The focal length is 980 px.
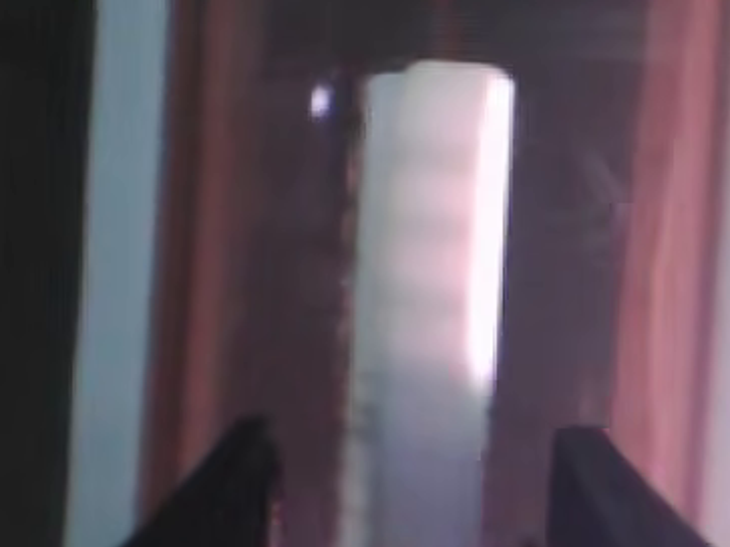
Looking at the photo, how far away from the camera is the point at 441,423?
117mm

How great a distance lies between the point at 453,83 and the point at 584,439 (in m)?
0.044

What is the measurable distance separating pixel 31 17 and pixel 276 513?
93mm

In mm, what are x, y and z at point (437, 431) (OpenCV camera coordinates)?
(9, 18, 117)

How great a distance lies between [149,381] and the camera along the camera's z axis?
159 millimetres

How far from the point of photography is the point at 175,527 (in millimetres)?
91

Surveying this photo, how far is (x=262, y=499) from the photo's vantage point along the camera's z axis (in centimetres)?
10.3

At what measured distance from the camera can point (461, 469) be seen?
0.382 ft

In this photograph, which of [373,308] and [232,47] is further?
[232,47]

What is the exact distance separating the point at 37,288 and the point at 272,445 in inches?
2.70

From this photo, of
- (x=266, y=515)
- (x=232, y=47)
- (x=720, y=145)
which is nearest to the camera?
(x=266, y=515)

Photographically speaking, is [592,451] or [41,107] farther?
[41,107]

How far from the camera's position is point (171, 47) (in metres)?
0.155

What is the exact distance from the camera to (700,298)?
5.37 inches

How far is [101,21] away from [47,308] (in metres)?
0.046

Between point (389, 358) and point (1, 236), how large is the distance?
0.254 ft

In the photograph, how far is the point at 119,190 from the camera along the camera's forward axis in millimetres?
157

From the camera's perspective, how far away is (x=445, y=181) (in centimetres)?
11.7

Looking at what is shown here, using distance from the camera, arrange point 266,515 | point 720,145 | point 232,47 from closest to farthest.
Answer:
point 266,515 → point 720,145 → point 232,47

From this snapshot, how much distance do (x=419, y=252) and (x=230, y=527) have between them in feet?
0.133

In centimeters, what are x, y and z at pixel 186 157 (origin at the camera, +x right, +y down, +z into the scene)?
(-2.8, -1.8, 15.6)

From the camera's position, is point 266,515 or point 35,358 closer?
point 266,515

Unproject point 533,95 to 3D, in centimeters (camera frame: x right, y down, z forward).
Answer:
(2.5, -2.7, 14.5)
